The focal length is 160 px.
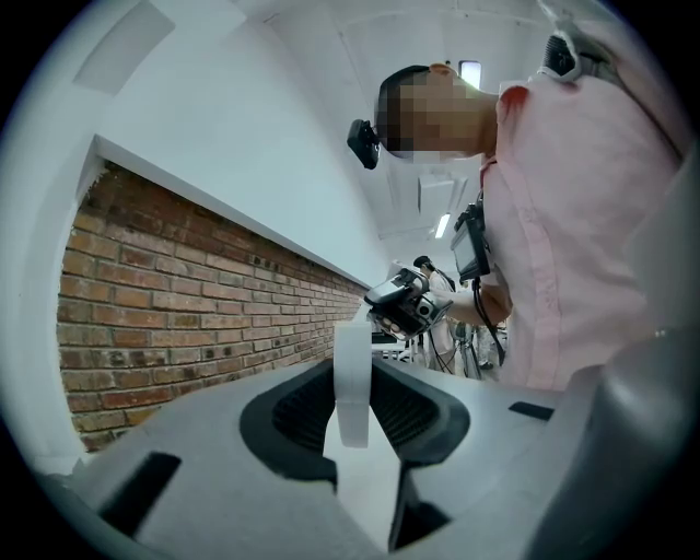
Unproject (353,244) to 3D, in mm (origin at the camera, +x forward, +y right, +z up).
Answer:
(1808, 42, 381)

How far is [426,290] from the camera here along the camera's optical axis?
1.002 feet

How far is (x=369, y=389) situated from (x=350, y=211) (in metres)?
1.908

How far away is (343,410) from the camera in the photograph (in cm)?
10.1

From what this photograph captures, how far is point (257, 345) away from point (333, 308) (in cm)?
84.9

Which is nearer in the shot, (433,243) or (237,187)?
(237,187)

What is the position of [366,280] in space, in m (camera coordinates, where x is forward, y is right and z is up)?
(2.224, 0.230, -0.026)

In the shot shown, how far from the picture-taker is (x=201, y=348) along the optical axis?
0.435 meters

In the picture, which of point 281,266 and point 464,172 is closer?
point 281,266

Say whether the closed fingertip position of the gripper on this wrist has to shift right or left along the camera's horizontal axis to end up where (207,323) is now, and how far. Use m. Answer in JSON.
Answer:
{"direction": "left", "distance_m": 0.521}

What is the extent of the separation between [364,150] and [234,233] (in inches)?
25.57

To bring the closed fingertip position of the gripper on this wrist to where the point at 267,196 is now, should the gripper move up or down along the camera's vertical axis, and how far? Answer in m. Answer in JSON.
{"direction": "up", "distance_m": 0.414}

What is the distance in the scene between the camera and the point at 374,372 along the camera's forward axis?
9.7 centimetres

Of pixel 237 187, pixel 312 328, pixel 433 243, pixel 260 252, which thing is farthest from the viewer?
pixel 433 243

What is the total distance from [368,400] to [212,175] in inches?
26.83

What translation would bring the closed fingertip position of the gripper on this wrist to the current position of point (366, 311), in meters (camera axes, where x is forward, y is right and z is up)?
(0.147, 0.019, 0.002)

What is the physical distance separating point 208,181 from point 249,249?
36.7 centimetres

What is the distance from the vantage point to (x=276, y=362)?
756mm

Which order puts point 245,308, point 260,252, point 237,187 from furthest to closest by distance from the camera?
point 260,252 > point 245,308 > point 237,187

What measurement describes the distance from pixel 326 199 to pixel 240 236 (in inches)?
30.84

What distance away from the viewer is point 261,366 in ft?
2.193

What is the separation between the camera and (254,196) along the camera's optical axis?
56.5 centimetres

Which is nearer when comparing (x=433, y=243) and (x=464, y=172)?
(x=464, y=172)

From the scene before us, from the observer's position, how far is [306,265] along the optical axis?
1.152 m

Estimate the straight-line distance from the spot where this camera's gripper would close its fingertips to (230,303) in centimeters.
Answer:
68.1

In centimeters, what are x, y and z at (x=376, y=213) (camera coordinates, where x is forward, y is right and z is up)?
(324.8, 55.2, 133.9)

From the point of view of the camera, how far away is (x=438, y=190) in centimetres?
247.8
